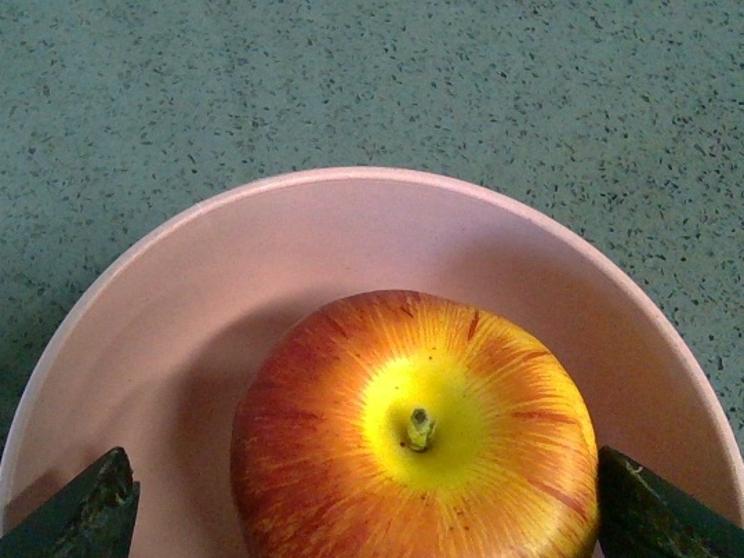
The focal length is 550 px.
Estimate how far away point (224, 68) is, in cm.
20.6
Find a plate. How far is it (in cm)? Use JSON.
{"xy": [144, 372], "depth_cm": 12.8}
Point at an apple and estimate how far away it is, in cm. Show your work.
Location: (414, 445)
Endpoints: (231, 476), (595, 476)
Size in the image = 595 - 231 = 364 px
True size: about 6.1 cm
Distance = focal length * true size / size in the image = 550 * 6.1 / 364 = 9.2 cm
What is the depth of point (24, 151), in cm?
19.3
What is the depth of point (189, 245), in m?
0.116
